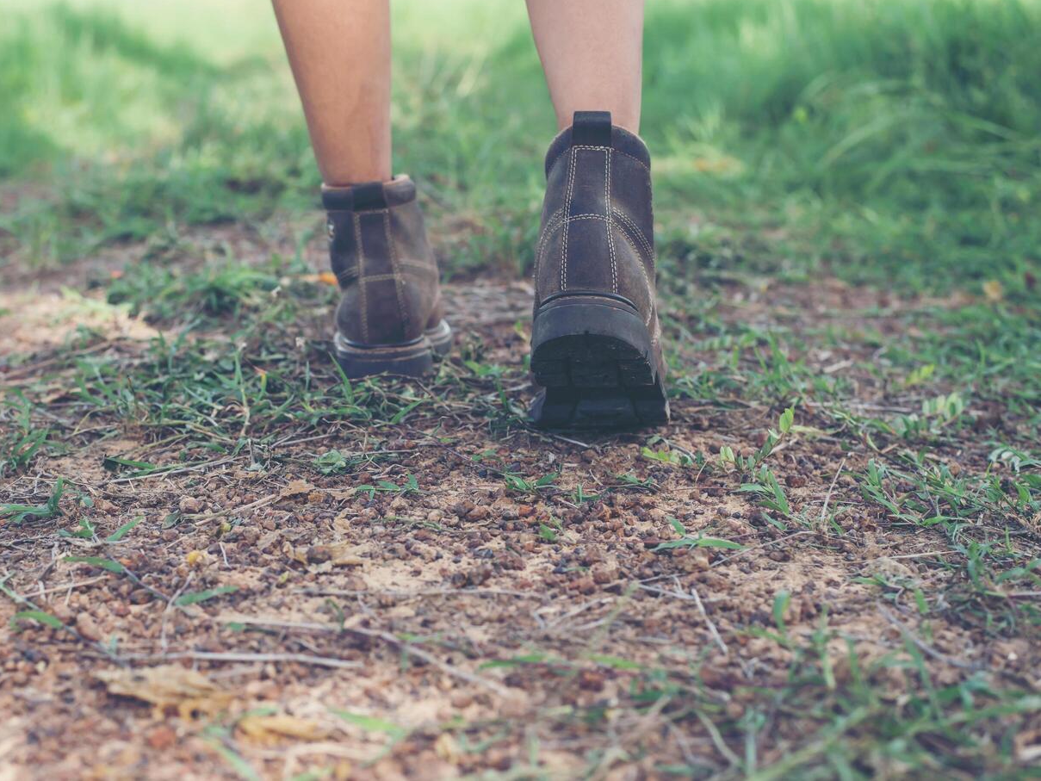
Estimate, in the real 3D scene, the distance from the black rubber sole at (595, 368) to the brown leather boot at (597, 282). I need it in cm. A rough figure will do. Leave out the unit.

5

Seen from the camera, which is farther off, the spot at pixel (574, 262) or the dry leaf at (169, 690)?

spot at pixel (574, 262)

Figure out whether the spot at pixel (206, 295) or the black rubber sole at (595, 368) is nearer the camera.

black rubber sole at (595, 368)

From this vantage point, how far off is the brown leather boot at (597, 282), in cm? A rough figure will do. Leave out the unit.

87

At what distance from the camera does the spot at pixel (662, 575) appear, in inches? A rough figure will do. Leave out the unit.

31

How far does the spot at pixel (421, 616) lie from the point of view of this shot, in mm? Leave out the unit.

750

